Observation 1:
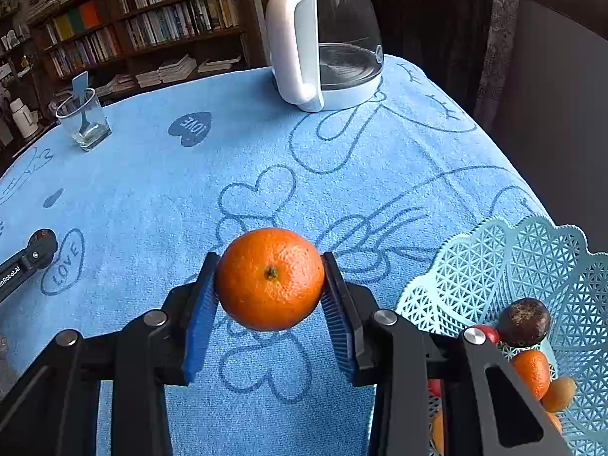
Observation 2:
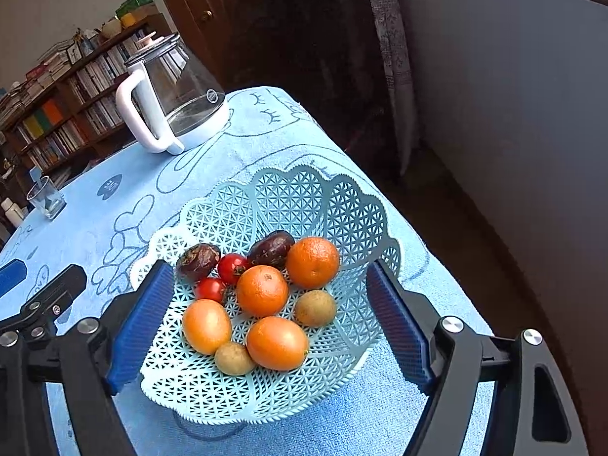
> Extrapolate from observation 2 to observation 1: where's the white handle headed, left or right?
right
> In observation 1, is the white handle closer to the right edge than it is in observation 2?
yes
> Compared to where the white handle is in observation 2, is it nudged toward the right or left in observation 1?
right
